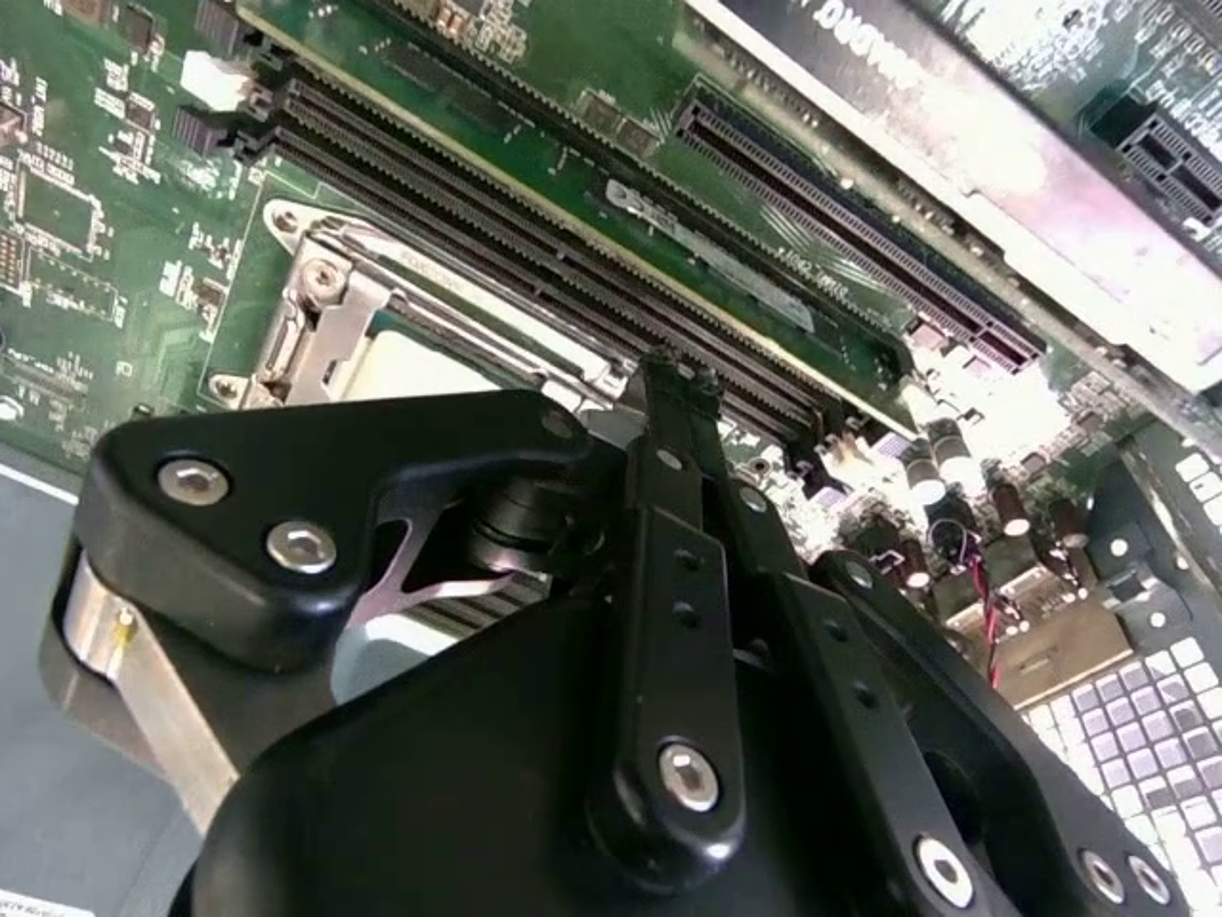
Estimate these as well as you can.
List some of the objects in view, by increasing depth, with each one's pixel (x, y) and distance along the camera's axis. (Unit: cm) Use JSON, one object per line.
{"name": "silver metal bar", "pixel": [883, 71], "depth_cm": 7.0}
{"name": "green circuit motherboard", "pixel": [138, 266], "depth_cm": 17.5}

